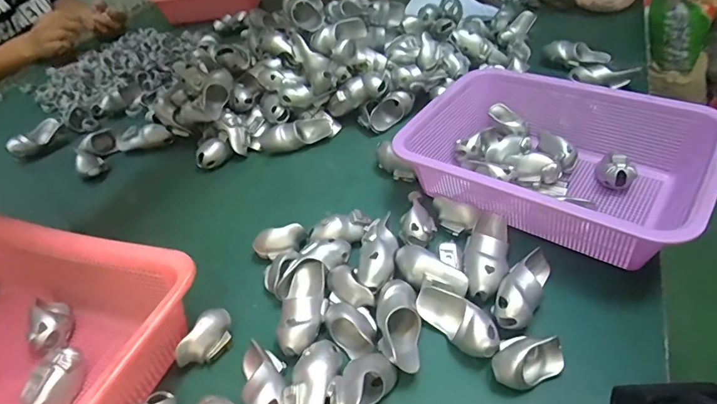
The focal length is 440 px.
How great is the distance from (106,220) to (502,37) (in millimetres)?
688

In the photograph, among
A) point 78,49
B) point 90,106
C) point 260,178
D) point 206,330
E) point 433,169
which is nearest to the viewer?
point 206,330

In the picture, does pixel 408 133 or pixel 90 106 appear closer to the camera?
pixel 408 133

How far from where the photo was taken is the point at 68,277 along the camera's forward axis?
0.451 meters

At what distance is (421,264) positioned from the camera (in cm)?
42.1

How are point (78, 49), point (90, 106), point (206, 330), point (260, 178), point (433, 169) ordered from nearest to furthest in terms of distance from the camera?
point (206, 330)
point (433, 169)
point (260, 178)
point (90, 106)
point (78, 49)

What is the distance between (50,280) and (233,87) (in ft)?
1.089

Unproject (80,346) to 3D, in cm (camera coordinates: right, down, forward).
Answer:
(-26.7, 13.9, 44.3)

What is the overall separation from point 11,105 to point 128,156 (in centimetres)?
35.4

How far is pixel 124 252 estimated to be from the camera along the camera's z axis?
16.24 inches

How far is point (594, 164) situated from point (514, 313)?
271 millimetres

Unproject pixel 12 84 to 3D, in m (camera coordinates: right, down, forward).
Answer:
(-0.679, -0.231, 0.917)

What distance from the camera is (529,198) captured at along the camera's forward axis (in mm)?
395

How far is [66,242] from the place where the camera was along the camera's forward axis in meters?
0.434

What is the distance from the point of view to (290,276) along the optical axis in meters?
0.440

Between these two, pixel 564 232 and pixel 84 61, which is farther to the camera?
pixel 84 61

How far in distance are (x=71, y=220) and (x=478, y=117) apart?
53.8 centimetres

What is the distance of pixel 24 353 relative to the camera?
1.475 feet

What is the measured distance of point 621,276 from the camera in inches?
16.19

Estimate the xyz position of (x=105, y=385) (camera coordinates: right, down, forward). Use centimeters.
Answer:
(-17.0, 12.4, 31.0)

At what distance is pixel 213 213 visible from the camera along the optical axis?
1.980 ft

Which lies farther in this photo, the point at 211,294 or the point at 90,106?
the point at 90,106

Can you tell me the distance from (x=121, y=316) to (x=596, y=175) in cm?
53.5
